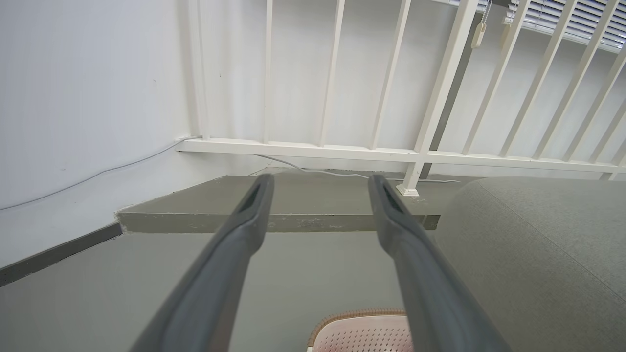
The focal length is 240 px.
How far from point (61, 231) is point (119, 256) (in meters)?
0.15

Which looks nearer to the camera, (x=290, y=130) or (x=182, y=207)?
(x=182, y=207)

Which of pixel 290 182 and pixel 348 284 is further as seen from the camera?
pixel 290 182

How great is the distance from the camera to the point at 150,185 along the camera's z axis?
0.73 meters

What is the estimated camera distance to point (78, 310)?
50.4 cm

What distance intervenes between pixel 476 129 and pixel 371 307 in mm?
741

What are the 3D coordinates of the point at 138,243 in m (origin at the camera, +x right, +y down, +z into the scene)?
(-0.514, 0.219, 0.693)

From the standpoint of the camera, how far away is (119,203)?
2.234 feet

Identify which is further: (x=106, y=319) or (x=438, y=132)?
(x=438, y=132)

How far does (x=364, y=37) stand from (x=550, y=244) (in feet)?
2.74

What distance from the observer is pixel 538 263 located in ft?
1.35

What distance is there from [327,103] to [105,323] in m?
0.79

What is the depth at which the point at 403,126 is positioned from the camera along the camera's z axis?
109.2 cm

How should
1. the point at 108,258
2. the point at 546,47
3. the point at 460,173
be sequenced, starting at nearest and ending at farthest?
the point at 108,258 → the point at 546,47 → the point at 460,173

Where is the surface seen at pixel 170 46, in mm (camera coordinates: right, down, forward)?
(-380, -329, 630)

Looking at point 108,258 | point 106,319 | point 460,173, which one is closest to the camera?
point 106,319

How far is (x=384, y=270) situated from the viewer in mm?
707

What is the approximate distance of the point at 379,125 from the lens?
0.83 m

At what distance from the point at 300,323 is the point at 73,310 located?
0.51 metres

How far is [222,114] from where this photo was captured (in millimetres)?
838

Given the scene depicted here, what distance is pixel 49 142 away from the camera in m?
0.51

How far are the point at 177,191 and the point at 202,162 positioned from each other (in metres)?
0.13

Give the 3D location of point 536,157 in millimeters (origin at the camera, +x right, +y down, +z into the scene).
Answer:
(975, -52, 1011)
